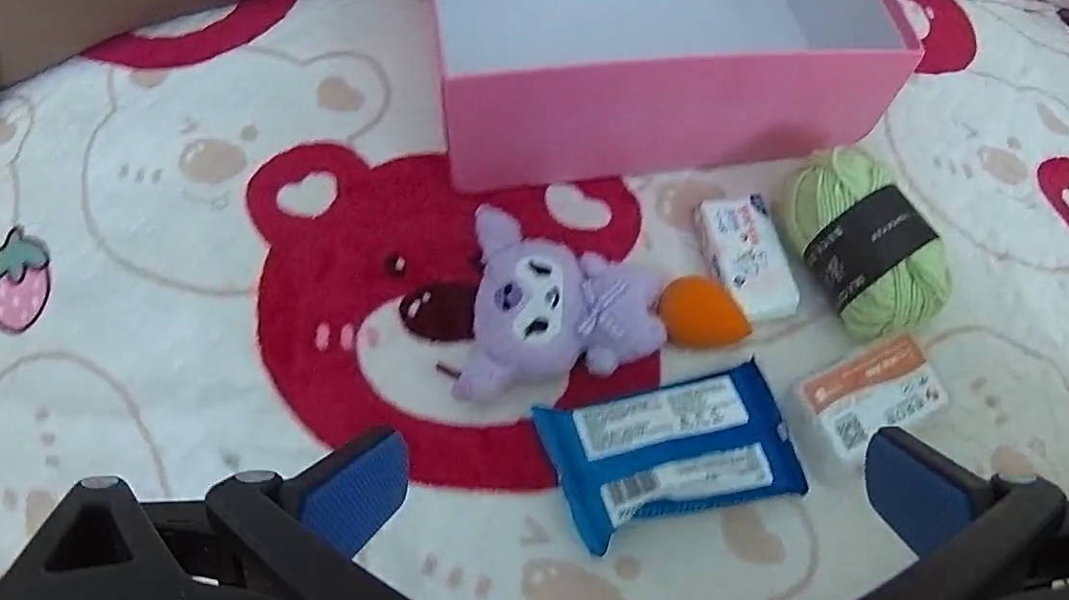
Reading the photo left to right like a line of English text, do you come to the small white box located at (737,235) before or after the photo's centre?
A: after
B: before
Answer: A
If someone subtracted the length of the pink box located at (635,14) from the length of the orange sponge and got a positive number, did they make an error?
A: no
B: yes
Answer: B
